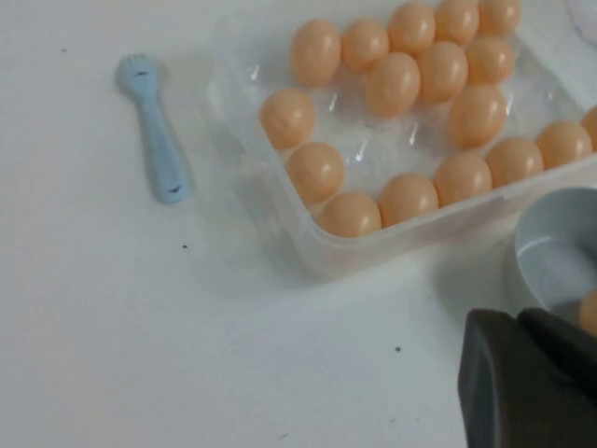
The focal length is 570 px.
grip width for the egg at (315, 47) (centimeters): 4.0
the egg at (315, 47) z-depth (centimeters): 44.0
